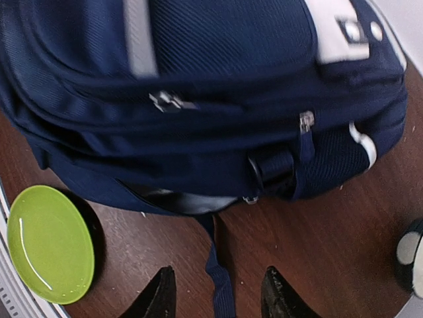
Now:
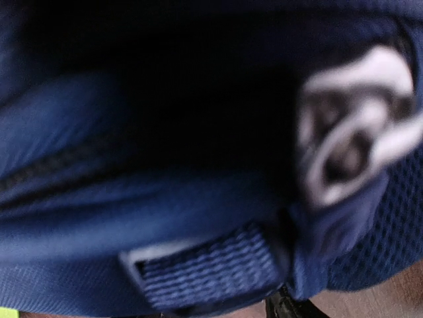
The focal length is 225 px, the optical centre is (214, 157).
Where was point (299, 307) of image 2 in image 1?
on the gripper
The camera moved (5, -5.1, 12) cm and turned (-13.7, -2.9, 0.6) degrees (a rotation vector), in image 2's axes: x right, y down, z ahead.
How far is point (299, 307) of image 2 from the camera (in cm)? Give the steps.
Match in image 1: it moves with the camera, so can't triangulate
Depth by eye ≈ 5.9 cm
